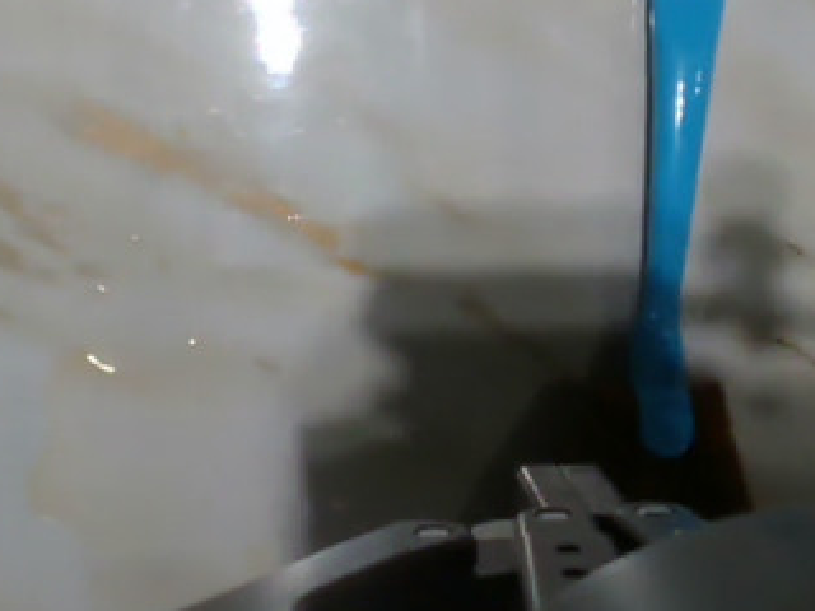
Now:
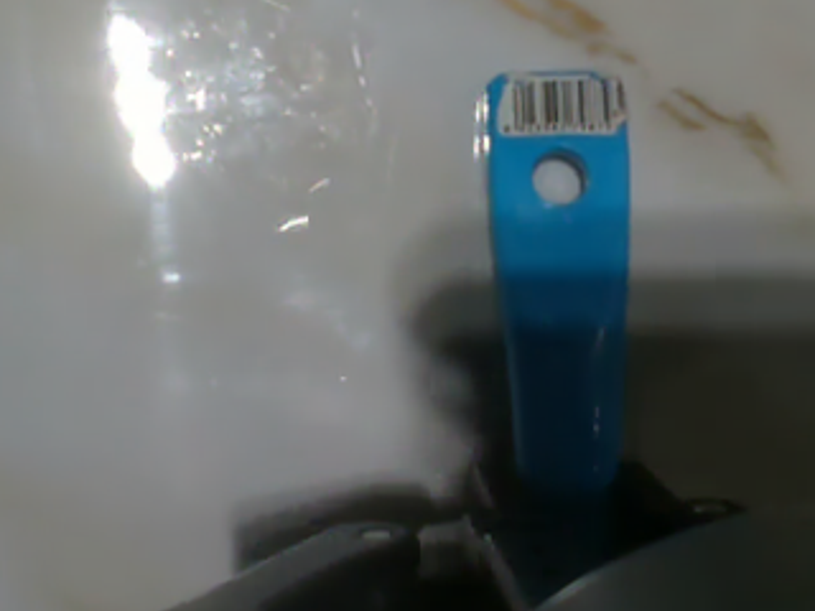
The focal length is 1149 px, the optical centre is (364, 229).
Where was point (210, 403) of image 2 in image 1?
[499, 85]
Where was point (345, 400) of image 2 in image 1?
[570, 86]
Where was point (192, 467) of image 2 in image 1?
[488, 119]
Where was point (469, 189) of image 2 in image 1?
out of view
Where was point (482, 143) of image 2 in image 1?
out of view
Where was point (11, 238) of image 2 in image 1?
out of view
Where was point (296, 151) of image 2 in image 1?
out of view
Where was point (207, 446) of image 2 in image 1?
[497, 108]
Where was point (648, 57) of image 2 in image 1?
out of view
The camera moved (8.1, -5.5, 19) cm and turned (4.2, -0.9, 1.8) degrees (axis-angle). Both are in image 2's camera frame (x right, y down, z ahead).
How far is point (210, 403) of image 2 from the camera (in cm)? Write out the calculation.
Same point in image 1: (499, 85)
Lens distortion: small
With the camera's turn undone = (499, 85) rotated by (-4.2, 0.9, -1.8) degrees = (513, 165)
Parallax in x = 513 - 210 = 303 px
Pixels from centre = 513 - 364 = 149 px
Depth = (focal length * move right - pixels from centre * move ahead) / parallax = (1149 * 8.1 - 149 * 19) / 303 = (9306.9 - 2831) / 303 = 6475.9 / 303 = 21.4 cm
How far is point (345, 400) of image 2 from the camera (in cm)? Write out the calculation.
Same point in image 1: (570, 86)
Lens distortion: small
With the camera's turn undone = (570, 86) rotated by (-4.2, 0.9, -1.8) degrees = (584, 164)
Parallax in x = 584 - 345 = 239 px
Pixels from centre = 584 - 364 = 220 px
Depth = (focal length * move right - pixels from centre * move ahead) / parallax = (1149 * 8.1 - 220 * 19) / 239 = (9306.9 - 4180) / 239 = 5126.9 / 239 = 21.5 cm
